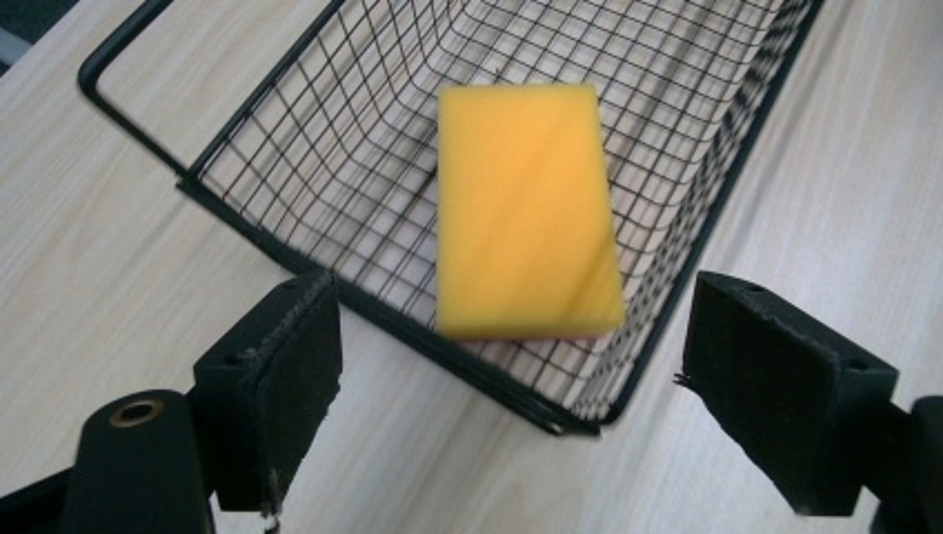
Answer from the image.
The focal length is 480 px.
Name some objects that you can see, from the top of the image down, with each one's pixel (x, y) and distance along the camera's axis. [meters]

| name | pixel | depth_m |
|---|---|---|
| black wire basket | [328, 163] | 0.237 |
| yellow sponge | [525, 245] | 0.183 |

